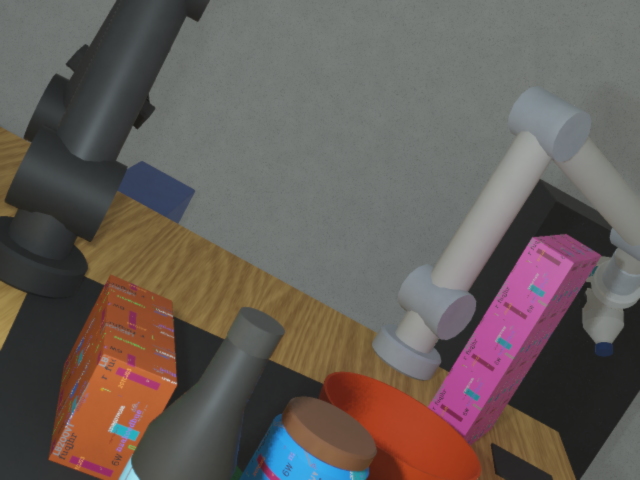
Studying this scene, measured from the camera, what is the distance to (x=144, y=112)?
4.593 feet

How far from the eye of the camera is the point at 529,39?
402.8 centimetres

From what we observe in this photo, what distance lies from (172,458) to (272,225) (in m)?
3.797

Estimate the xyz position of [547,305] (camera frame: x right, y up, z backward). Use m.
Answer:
(0.256, -0.074, -1.157)

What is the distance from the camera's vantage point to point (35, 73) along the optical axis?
460.4cm

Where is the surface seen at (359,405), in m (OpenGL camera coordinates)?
(0.043, -0.178, -1.106)

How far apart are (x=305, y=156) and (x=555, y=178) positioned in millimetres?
1031

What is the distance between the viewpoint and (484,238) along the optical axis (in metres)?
1.391

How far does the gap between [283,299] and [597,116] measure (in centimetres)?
283.9

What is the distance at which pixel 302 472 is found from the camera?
749 mm

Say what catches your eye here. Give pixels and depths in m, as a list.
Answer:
- jar (312, 445): 0.748 m

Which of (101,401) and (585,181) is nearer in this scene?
(101,401)

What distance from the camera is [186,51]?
14.455 feet

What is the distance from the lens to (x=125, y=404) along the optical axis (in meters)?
0.787

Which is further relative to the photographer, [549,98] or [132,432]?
[549,98]

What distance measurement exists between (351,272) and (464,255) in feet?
9.603

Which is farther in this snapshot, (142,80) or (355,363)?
(355,363)

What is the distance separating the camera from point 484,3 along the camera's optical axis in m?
4.058
